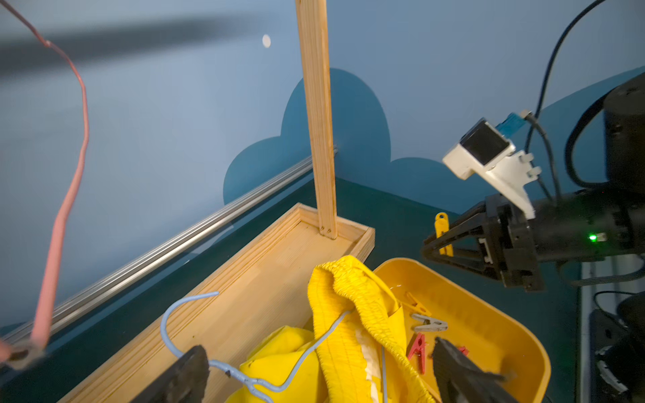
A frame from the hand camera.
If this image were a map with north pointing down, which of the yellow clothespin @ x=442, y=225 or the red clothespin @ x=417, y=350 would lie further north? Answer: the red clothespin
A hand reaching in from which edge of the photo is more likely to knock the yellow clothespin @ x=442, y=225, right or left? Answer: right
